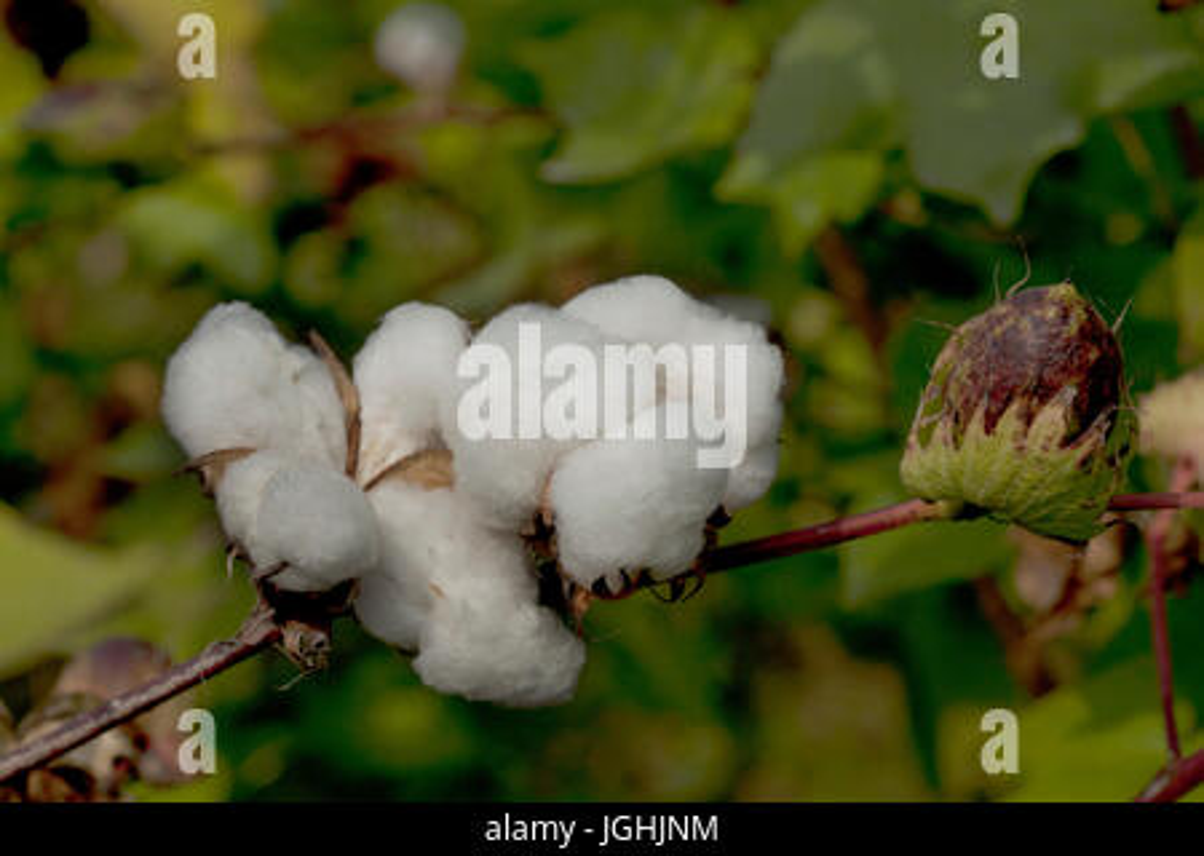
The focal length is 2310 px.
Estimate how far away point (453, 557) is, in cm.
36.7
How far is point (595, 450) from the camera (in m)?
0.352
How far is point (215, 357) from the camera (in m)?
0.372
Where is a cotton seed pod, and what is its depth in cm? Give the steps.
Position in the image: (1026, 415)
Edges: (996, 517), (1066, 284)
Size in the image = √((1066 − 996)² + (517 − 284)²) = 243 px
True size ≈ 3.8 cm
Distance from the camera = focal length × true size / size in the image = 2310 × 3.8 / 243 = 36.1 cm
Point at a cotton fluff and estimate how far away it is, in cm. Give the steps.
Position in the image: (691, 330)
Edges: (614, 282), (774, 437)
Size in the image = √((774 − 614)² + (437 − 282)²) = 223 px
True size ≈ 3.6 cm
Distance from the camera = focal length × true size / size in the image = 2310 × 3.6 / 223 = 37.3 cm
